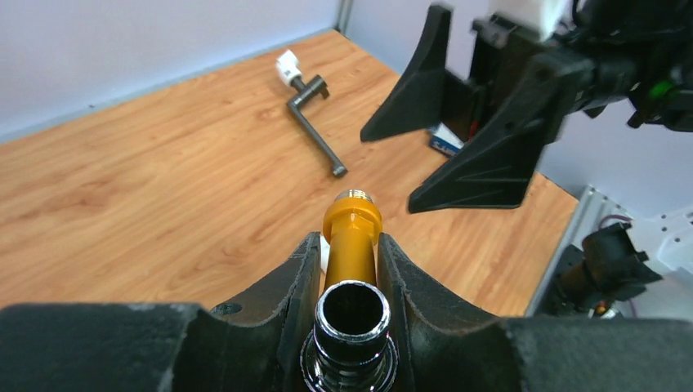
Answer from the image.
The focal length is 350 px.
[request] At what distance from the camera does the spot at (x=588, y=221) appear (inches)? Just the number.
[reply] 27.4
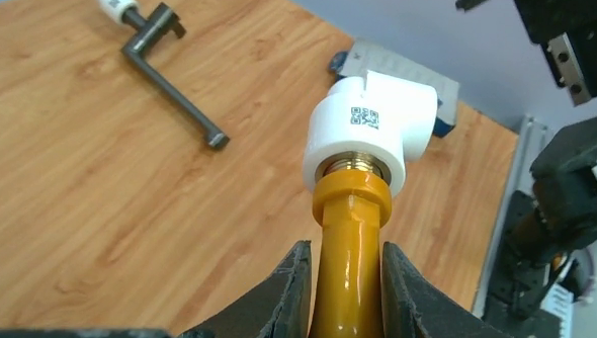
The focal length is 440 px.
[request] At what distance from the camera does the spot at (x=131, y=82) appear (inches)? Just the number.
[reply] 23.0
